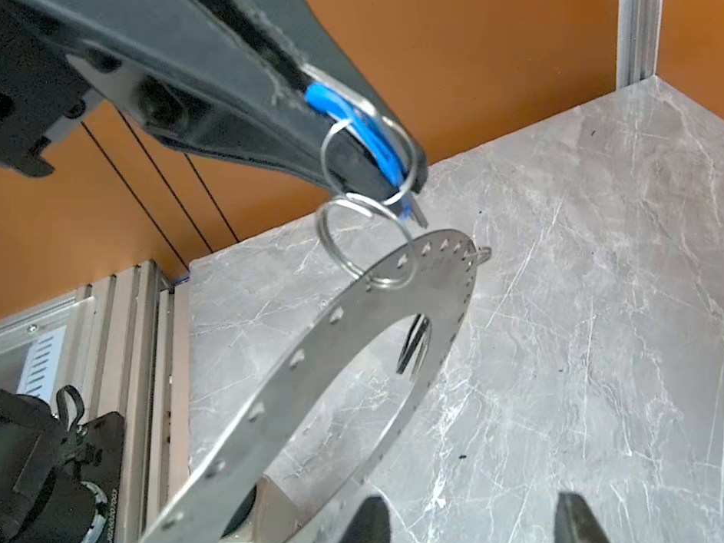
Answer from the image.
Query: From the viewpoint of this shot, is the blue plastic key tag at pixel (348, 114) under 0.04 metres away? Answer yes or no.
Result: No
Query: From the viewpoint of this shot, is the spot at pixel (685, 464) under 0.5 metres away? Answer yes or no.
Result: Yes
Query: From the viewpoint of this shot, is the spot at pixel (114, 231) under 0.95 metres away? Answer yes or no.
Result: Yes
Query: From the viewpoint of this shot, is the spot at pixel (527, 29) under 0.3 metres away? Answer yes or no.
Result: No
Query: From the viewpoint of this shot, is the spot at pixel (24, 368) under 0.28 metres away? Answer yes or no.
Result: No
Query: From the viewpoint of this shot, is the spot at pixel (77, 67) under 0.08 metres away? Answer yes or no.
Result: No
